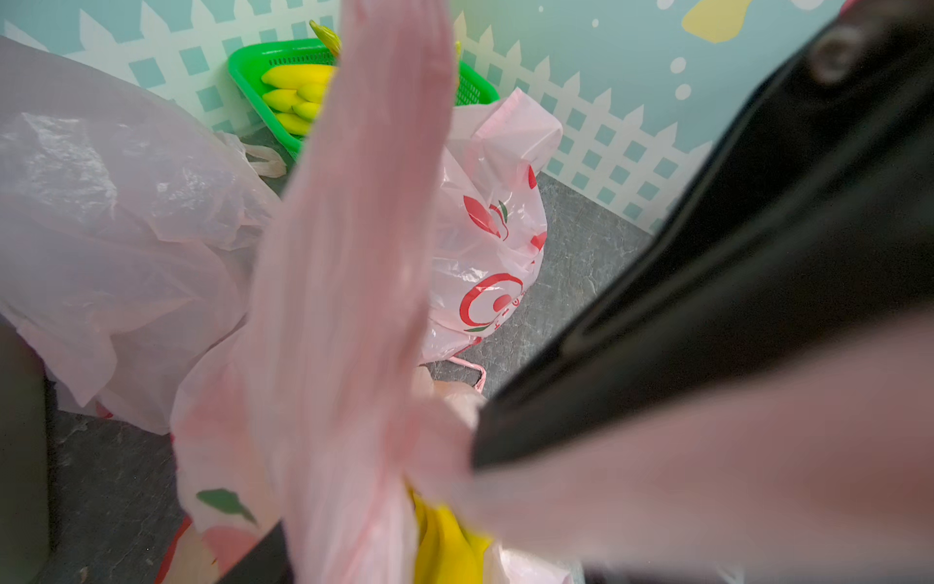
[INFO] finger alignment to the bag at pixel [137, 209]: Left by 0.221 meters, then up by 0.031 meters
[INFO] forward distance from the gripper tips along the gripper's pointing direction to the bag at pixel [137, 209]: 0.151 meters
